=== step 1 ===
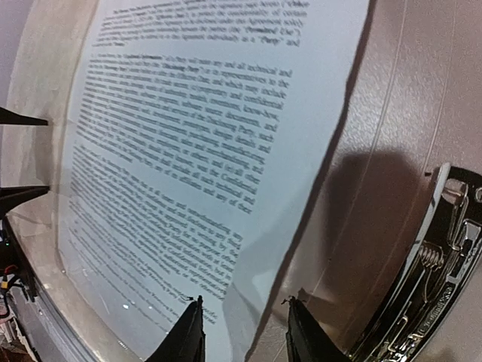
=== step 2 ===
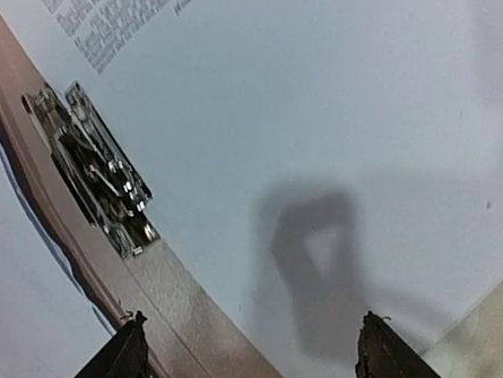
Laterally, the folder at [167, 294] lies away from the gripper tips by 4cm left.
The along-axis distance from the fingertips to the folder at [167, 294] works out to 5cm.
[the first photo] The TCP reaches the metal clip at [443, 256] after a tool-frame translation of 7cm right, 3cm up and 1cm back.
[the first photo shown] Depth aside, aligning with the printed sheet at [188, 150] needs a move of 3cm left and 5cm up.
